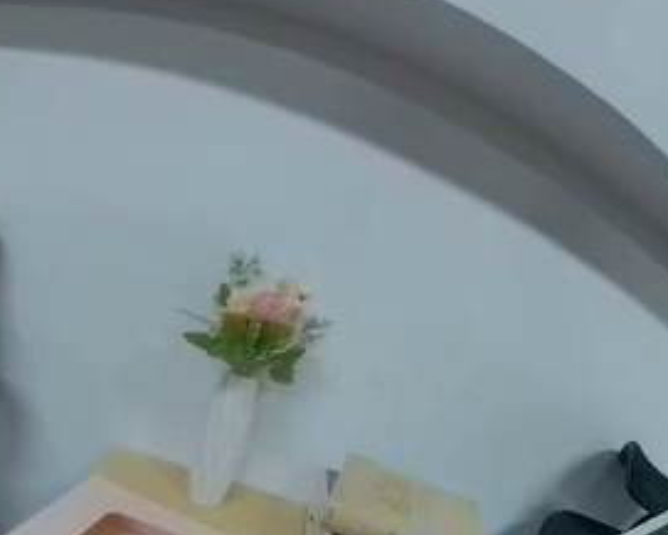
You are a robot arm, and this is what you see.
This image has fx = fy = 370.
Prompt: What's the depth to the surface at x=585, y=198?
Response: about 62.5 cm

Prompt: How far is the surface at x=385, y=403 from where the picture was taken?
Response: about 58.6 cm

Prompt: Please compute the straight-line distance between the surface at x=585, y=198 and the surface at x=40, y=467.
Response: about 114.3 cm

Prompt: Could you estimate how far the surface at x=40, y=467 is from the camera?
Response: about 55.2 cm

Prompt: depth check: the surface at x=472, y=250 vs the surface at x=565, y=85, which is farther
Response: the surface at x=472, y=250

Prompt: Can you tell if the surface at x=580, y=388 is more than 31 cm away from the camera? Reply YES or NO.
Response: YES

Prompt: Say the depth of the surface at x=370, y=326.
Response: about 59.4 cm

